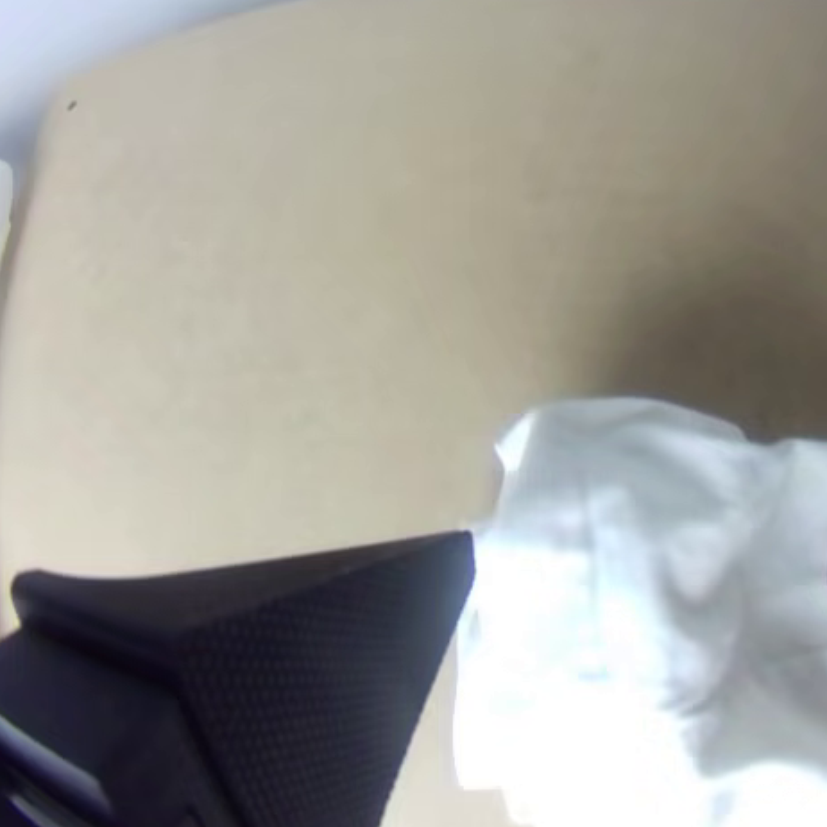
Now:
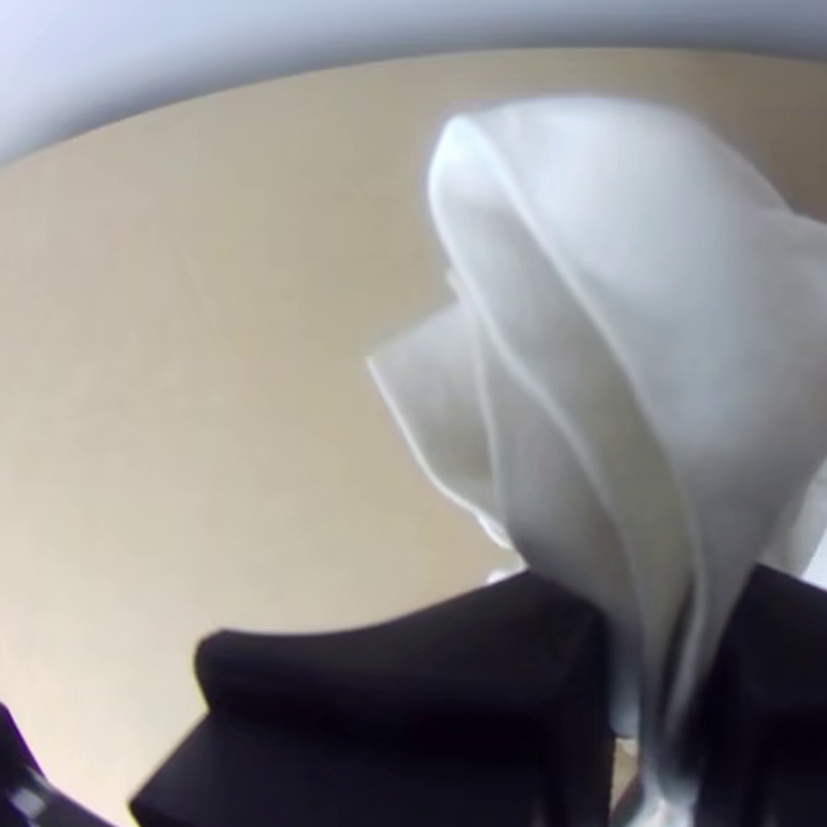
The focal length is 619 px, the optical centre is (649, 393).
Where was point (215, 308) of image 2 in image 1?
[441, 248]
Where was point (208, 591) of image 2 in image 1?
hidden
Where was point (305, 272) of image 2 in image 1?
[575, 215]
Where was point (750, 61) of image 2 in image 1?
out of view
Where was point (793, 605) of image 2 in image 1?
on the gripper
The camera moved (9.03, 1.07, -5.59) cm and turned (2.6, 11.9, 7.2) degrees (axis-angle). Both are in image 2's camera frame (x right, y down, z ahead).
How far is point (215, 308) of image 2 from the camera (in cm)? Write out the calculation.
In image 1: (441, 248)
Lens distortion: too large to triangulate
Depth ≈ 24.5 cm
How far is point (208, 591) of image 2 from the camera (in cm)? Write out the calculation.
In image 1: hidden, so can't triangulate
Depth ≈ 20.7 cm
